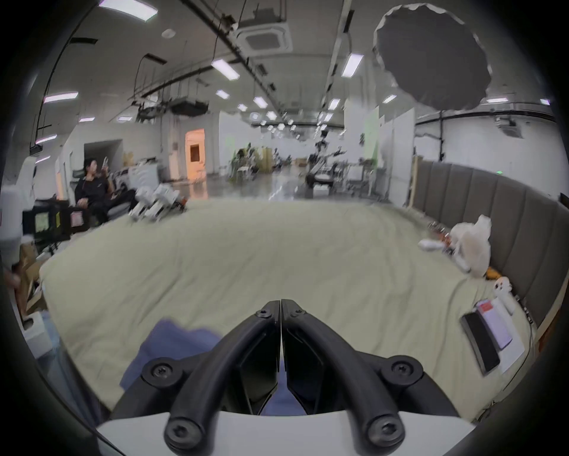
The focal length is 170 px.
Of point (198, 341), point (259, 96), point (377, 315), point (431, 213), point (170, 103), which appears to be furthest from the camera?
point (259, 96)

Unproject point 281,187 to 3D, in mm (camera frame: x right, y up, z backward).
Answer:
(-104, 1097, -4397)

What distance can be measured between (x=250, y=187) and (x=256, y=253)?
420.6 centimetres

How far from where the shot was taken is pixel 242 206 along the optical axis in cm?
89.0

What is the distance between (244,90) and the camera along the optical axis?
17.764 feet

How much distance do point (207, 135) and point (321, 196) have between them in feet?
18.672

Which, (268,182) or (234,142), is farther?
(234,142)

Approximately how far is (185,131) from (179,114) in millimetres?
925

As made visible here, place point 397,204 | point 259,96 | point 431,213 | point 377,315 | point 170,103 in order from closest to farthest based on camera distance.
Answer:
point 377,315
point 431,213
point 397,204
point 170,103
point 259,96

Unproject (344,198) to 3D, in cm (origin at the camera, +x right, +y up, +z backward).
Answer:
(123.8, 63.2, -335.0)

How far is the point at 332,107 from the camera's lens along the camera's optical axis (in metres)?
5.686

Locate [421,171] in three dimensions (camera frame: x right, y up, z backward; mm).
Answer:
(885, 372, -819)

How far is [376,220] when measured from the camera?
0.715 meters

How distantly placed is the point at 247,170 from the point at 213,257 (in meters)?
5.475

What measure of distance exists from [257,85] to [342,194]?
5.813 m

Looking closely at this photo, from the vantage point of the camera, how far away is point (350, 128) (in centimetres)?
479.6

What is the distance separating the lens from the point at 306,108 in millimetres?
6138

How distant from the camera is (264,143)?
671.3 centimetres

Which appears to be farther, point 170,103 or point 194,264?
point 170,103

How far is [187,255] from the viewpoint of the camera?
432mm

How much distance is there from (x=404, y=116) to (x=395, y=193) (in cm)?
143.4

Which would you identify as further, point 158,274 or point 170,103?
point 170,103

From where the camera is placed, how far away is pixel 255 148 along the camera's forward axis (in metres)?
6.816
